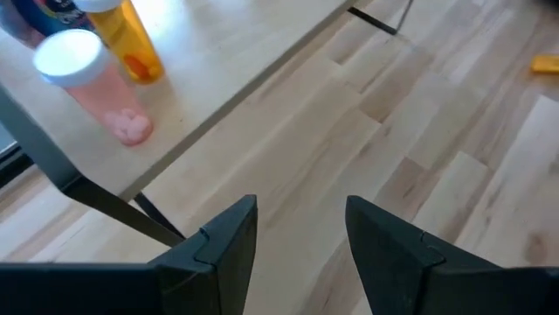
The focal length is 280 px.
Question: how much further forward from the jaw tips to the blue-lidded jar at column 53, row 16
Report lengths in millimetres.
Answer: 79

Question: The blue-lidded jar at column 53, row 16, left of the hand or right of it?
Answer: left

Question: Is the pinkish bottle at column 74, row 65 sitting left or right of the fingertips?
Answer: left

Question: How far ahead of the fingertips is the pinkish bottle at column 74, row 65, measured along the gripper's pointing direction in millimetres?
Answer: 23

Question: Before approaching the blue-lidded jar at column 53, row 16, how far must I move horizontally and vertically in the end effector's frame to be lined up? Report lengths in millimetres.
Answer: left: 139 / up: 78

